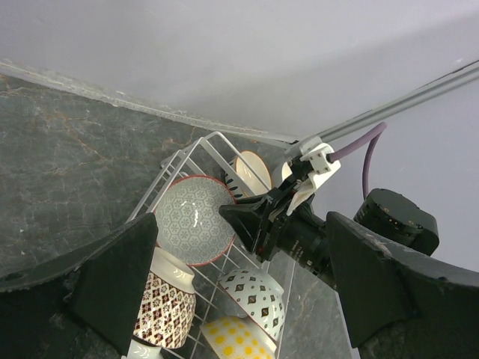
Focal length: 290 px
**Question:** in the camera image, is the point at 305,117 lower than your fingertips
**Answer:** no

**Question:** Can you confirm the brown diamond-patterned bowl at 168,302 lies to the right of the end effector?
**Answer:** no

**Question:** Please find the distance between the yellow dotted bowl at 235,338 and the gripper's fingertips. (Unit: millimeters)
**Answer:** 252mm

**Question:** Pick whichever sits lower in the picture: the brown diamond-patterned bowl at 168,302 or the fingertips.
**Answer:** the brown diamond-patterned bowl at 168,302

